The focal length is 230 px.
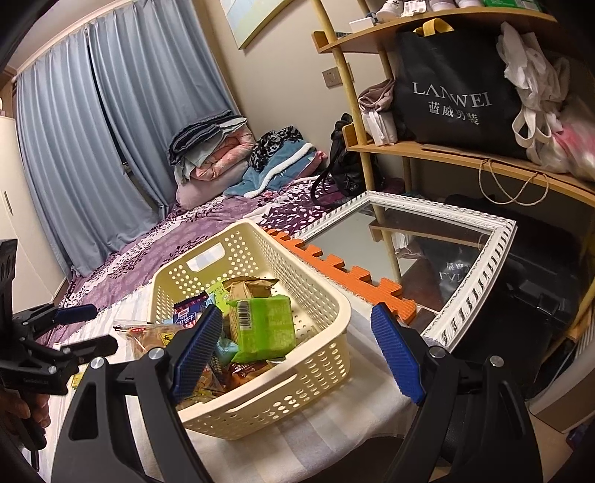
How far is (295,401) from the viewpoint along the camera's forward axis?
6.99 inches

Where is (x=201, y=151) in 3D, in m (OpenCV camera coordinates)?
(-0.585, -0.577, 1.234)

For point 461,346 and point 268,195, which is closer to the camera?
point 461,346

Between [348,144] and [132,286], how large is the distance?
98.7 centimetres

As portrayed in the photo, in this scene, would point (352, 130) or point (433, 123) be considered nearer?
point (433, 123)

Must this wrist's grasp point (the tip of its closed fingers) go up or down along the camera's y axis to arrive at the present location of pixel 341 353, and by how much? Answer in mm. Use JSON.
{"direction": "down", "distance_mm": 53}

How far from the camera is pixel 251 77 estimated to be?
1.275 metres

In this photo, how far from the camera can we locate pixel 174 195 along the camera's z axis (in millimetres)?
1570

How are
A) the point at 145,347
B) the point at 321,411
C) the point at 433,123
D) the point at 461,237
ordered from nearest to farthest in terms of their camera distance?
the point at 145,347 → the point at 321,411 → the point at 461,237 → the point at 433,123

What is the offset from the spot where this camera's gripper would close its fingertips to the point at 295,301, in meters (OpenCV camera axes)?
(-0.003, 0.044, 0.190)

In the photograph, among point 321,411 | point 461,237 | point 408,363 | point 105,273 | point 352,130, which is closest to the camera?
point 408,363

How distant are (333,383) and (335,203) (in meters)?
0.654

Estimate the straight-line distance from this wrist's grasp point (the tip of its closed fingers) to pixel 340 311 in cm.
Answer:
4.2

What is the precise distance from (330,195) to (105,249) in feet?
5.359

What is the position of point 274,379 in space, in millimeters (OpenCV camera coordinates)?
(-14, 85, 127)

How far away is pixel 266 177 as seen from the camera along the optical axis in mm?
1182

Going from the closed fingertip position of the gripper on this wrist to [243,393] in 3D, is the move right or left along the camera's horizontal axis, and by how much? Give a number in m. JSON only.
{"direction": "left", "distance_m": 0.035}

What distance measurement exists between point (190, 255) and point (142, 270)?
2.529 ft

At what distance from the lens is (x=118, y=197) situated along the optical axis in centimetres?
124.4

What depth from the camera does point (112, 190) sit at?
1201 mm

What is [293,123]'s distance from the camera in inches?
48.61

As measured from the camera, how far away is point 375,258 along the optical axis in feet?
1.236

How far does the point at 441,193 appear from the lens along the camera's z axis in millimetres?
698

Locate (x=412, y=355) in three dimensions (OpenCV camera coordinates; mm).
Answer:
(44, 42, 72)

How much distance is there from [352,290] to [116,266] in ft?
4.603

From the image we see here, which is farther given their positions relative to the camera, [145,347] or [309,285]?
[309,285]

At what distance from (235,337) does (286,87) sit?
4.328 feet
